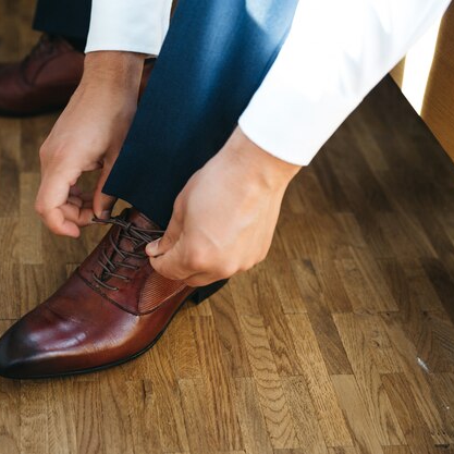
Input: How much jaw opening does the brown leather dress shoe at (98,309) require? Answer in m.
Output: 0.107
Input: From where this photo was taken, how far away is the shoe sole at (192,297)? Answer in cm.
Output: 141.6
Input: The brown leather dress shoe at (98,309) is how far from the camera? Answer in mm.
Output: 1325
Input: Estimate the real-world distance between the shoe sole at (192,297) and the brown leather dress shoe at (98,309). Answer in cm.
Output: 13.8
